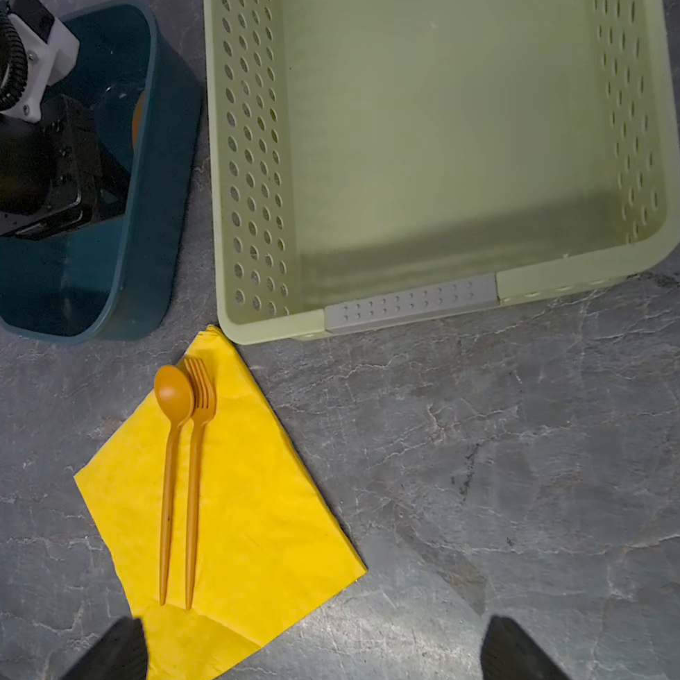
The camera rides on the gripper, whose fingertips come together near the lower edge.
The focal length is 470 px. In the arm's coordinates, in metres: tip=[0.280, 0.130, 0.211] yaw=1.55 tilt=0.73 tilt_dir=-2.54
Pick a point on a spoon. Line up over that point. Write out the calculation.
Spoon: pixel (173, 391)
Going straight down, the gripper lands at: (466, 505)
Offset right in the picture ~ -0.211 m
Offset up in the picture ~ 0.070 m
Picture right, in the arm's axes = (cos(yaw), sin(yaw)) = (cos(1.55), sin(1.55)) = (0.021, 1.000)
Picture up, in the arm's axes = (-sin(yaw), cos(yaw)) = (-1.000, 0.021)
Move = offset right * picture right + offset up * picture up = -0.211 * (0.021, 1.000) + 0.070 * (-1.000, 0.021) = (-0.074, -0.210) m
Target = tip + move = (0.280, 0.130) + (-0.074, -0.210) = (0.206, -0.080) m
Length of the move = sqrt((-0.074)**2 + (-0.210)**2) = 0.223 m
Lined up to begin with (within 0.02 m)? 0.223 >= 0.02, so no
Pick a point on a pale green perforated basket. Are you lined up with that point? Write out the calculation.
Pale green perforated basket: pixel (446, 145)
Going straight down, the gripper lands at: (466, 505)
Offset right in the picture ~ -0.003 m
Offset up in the picture ~ 0.203 m
Picture right, in the arm's axes = (cos(yaw), sin(yaw)) = (cos(1.55), sin(1.55)) = (0.021, 1.000)
Picture up, in the arm's axes = (-sin(yaw), cos(yaw)) = (-1.000, 0.021)
Move = offset right * picture right + offset up * picture up = -0.003 * (0.021, 1.000) + 0.203 * (-1.000, 0.021) = (-0.203, 0.001) m
Target = tip + move = (0.280, 0.130) + (-0.203, 0.001) = (0.077, 0.131) m
Length of the move = sqrt((-0.203)**2 + 0.001**2) = 0.203 m
Lined up (within 0.02 m)? 0.203 >= 0.02, so no
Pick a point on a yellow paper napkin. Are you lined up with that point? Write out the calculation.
Yellow paper napkin: pixel (275, 558)
Going straight down, the gripper lands at: (466, 505)
Offset right in the picture ~ -0.128 m
Offset up in the picture ~ -0.042 m
Picture right, in the arm's axes = (cos(yaw), sin(yaw)) = (cos(1.55), sin(1.55)) = (0.021, 1.000)
Picture up, in the arm's axes = (-sin(yaw), cos(yaw)) = (-1.000, 0.021)
Move = offset right * picture right + offset up * picture up = -0.128 * (0.021, 1.000) + (-0.042) * (-1.000, 0.021) = (0.039, -0.129) m
Target = tip + move = (0.280, 0.130) + (0.039, -0.129) = (0.319, 0.001) m
Length of the move = sqrt(0.039**2 + (-0.129)**2) = 0.135 m
Lined up (within 0.02 m)? 0.135 >= 0.02, so no
